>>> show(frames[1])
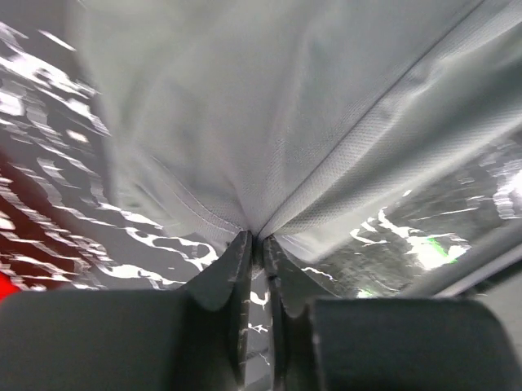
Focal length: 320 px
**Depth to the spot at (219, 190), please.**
Maybe 0.216 metres.

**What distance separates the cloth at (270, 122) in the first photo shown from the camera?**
The camera is 0.189 metres from the cloth at (270, 122) in the first photo shown.

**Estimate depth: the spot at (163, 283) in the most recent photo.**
Its depth is about 0.278 metres.

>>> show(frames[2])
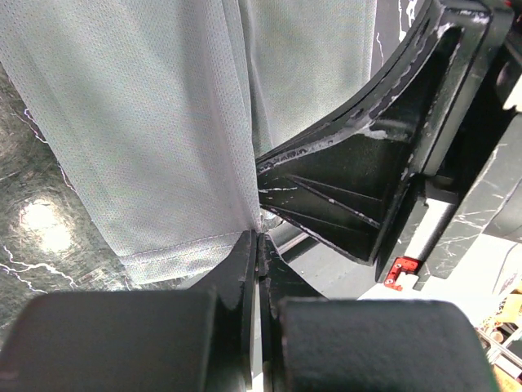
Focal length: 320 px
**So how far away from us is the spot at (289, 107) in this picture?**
I'd estimate 0.208 metres.

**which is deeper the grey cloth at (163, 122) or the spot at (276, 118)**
The spot at (276, 118) is more distant.

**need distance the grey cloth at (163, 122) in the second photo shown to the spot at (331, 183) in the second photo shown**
Close to 0.092 metres.

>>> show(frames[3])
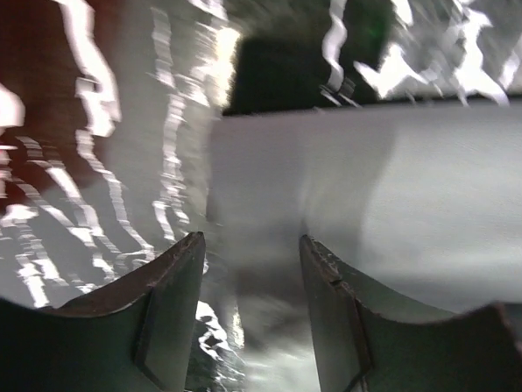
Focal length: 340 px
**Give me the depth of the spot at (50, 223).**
The spot at (50, 223) sits about 0.176 metres away.

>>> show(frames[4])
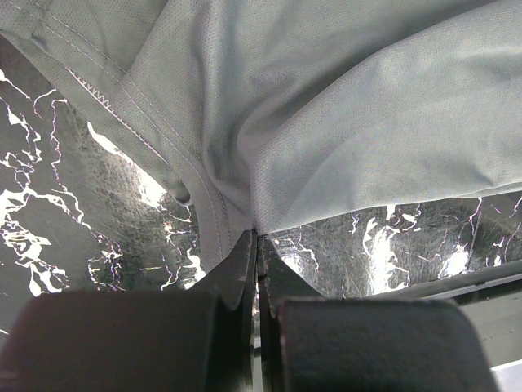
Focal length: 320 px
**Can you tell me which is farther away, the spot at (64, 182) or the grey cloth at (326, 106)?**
The spot at (64, 182) is the farther one.

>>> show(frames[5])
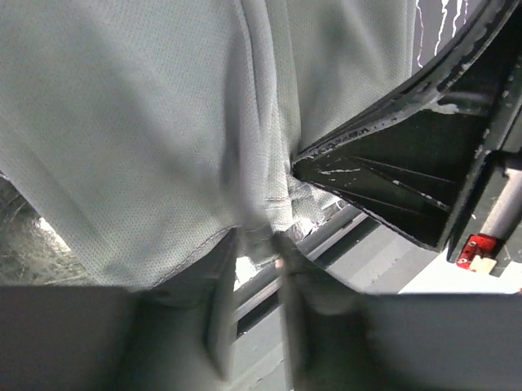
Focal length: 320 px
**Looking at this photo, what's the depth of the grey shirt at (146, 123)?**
0.121 metres or so.

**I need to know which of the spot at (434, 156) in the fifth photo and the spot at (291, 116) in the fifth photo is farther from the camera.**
The farther one is the spot at (291, 116) in the fifth photo.

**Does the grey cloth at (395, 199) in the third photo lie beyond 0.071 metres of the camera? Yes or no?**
yes

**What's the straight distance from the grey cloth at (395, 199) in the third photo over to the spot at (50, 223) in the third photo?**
Around 0.170 metres.

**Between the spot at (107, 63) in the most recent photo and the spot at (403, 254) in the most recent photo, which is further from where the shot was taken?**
The farther one is the spot at (403, 254) in the most recent photo.

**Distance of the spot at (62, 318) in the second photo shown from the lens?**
It's about 0.032 metres away.

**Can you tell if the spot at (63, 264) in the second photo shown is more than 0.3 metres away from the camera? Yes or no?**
no

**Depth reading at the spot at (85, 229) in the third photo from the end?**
Somewhere near 0.174 metres.

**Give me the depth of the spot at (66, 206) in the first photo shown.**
Roughly 0.249 metres.

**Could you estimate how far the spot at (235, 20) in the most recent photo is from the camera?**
It's roughly 0.123 metres from the lens.

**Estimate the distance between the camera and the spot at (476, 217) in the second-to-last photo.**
It's roughly 0.272 metres from the lens.

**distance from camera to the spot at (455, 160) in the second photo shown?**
I'd say 0.103 metres.

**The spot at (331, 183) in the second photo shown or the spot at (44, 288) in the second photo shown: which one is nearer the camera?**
The spot at (331, 183) in the second photo shown is closer to the camera.

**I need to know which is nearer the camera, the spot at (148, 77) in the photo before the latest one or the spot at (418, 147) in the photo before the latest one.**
That would be the spot at (148, 77) in the photo before the latest one.

